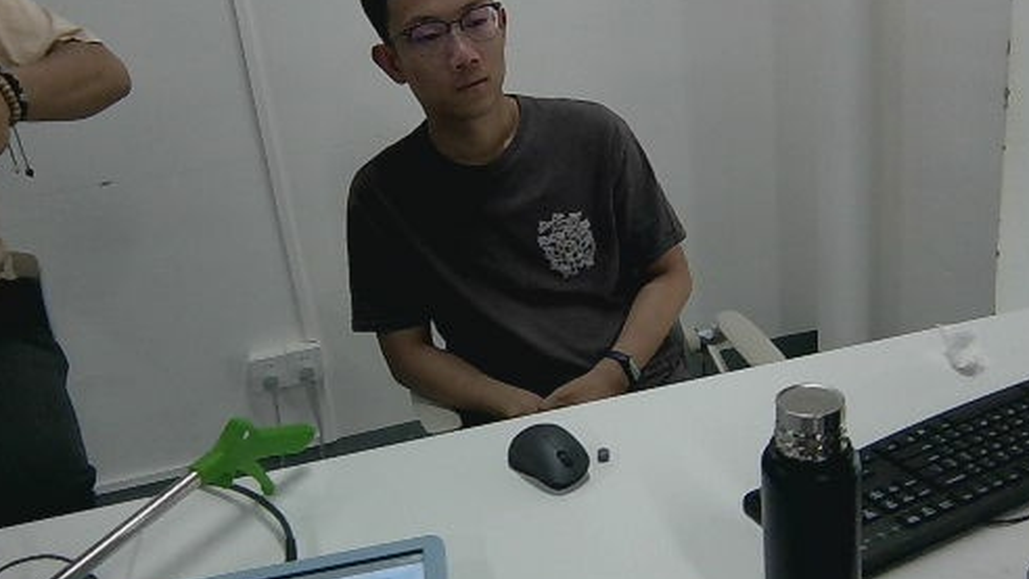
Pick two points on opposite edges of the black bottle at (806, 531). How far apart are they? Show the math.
True size: about 6.6 cm
Edge pixels: (764, 531), (858, 531)
Size in the image = 858 - 764 = 94 px
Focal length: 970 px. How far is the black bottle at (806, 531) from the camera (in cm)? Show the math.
Depth = focal length * true size / size in the image = 970 * 6.6 / 94 = 68.1 cm
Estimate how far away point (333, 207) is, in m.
2.29
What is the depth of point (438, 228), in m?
1.44
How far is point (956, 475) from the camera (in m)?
0.92
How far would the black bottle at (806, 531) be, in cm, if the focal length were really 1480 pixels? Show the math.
Depth = focal length * true size / size in the image = 1480 * 6.6 / 94 = 103.9 cm
